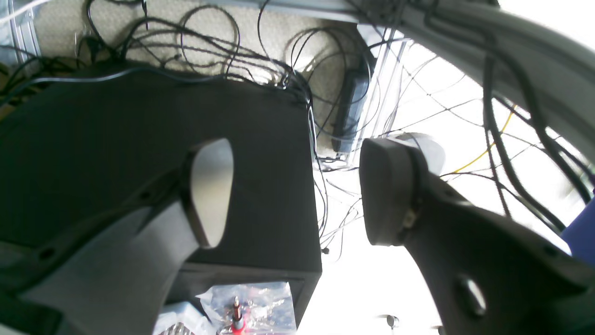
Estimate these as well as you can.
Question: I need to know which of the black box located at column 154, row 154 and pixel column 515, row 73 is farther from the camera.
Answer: black box located at column 154, row 154

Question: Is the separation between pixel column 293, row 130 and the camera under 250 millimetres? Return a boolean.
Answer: False

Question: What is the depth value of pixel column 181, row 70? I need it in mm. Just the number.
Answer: 577

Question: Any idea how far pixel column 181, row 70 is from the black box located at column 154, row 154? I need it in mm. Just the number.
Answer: 322

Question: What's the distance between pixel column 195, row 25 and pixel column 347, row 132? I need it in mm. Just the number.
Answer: 426

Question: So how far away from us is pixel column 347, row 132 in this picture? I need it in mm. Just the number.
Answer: 652

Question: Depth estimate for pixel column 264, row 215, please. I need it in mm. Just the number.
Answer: 293

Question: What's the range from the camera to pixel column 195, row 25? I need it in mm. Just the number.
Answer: 550

